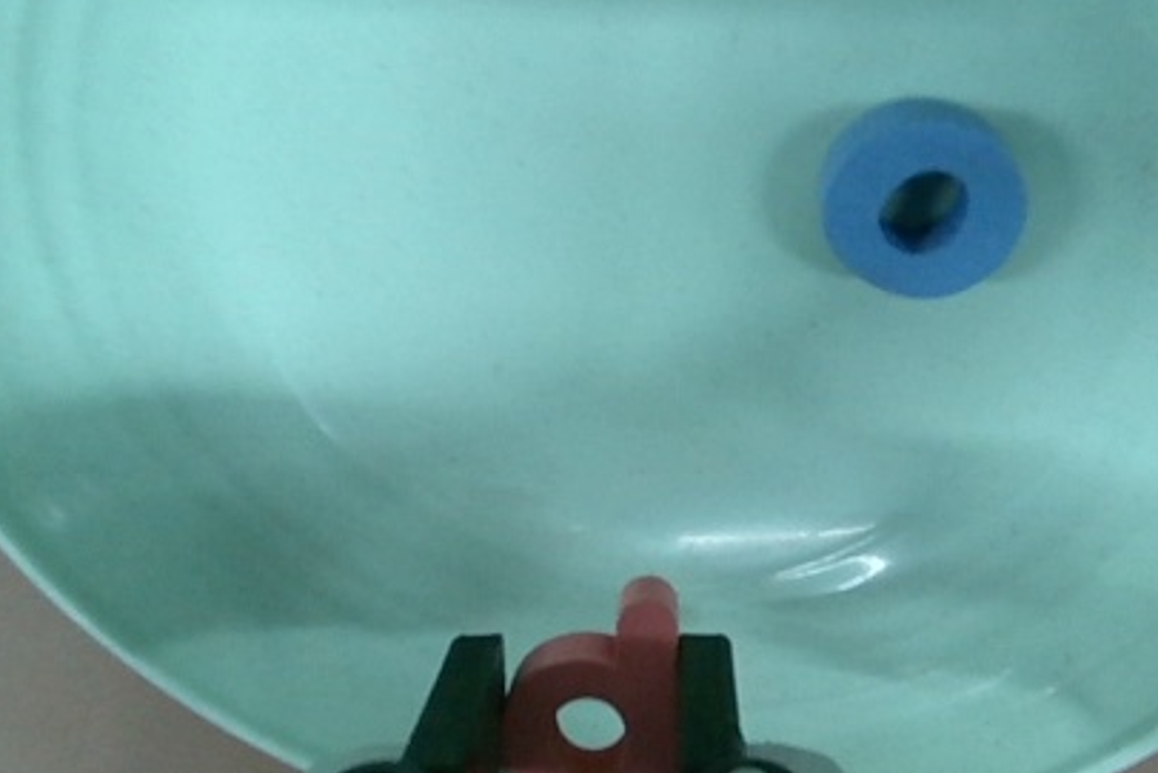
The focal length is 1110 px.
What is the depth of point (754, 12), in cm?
13.0
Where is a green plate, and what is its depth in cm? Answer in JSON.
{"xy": [309, 155], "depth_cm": 14.5}
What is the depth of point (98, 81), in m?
0.14
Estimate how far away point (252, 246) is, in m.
0.15
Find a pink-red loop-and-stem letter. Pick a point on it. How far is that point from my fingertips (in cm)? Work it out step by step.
Where the fingertips would meet: pixel (587, 698), depth ~ 16.4 cm
Pink-red loop-and-stem letter: pixel (637, 631), depth ~ 14.4 cm
Ahead = object depth - fingertip depth = 14.4 - 16.4 = -2.0 cm
Right of the fingertips ~ 0.8 cm
Down from the fingertips ~ -1.6 cm
Straight-line distance = sqrt(ahead**2 + right**2 + down**2) = sqrt((-2.0)**2 + 0.8**2 + (-1.6)**2) = 2.7 cm
